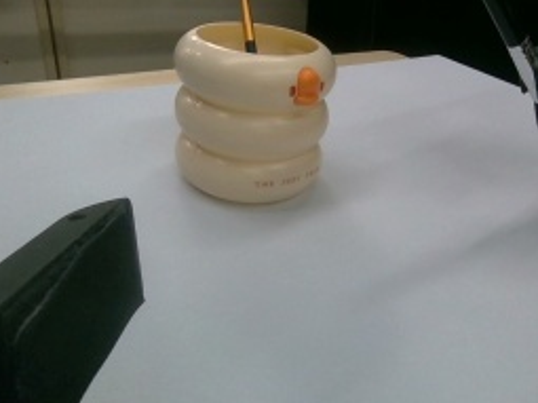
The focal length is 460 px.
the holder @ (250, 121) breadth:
10 centimetres
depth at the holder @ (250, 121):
27 centimetres
